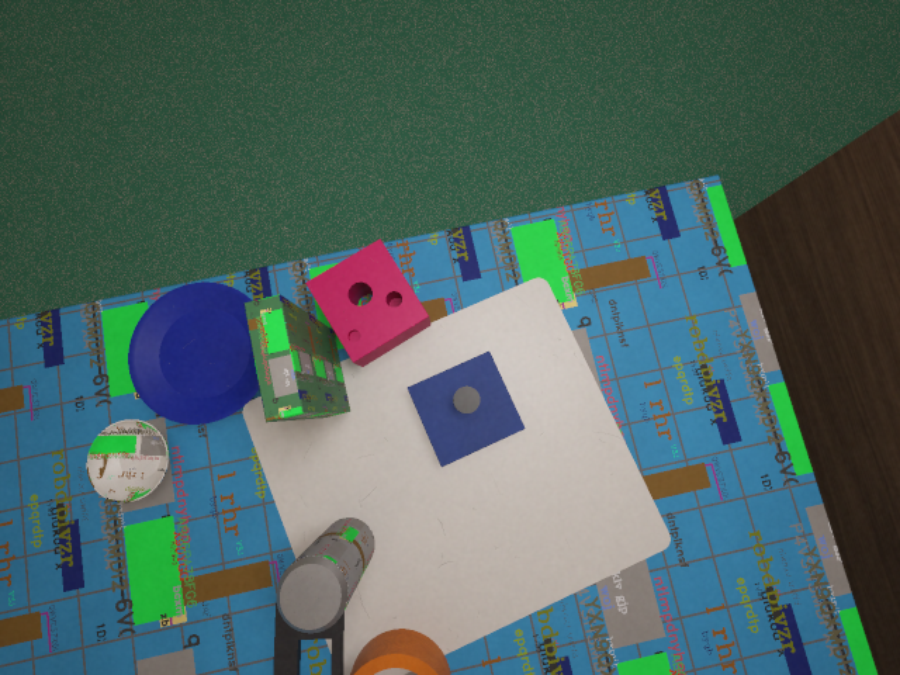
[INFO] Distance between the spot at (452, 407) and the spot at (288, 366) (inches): 7.6
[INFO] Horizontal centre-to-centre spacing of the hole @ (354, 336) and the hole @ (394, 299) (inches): 2.1
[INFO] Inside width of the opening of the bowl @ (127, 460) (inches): 3.0
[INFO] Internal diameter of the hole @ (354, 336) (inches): 0.5
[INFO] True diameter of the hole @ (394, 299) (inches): 0.6
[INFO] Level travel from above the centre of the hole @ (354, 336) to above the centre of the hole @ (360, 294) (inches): 1.7
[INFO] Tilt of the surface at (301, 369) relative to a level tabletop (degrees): 89
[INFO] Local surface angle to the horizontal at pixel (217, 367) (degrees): 0
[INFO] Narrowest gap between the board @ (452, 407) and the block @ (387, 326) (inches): 1.7
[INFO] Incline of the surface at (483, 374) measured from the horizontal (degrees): 0
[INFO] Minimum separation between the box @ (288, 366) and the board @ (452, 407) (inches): 2.5
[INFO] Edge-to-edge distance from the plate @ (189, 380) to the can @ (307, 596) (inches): 5.9
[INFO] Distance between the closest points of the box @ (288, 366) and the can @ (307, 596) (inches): 4.0
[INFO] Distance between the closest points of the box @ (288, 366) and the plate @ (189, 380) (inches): 1.4
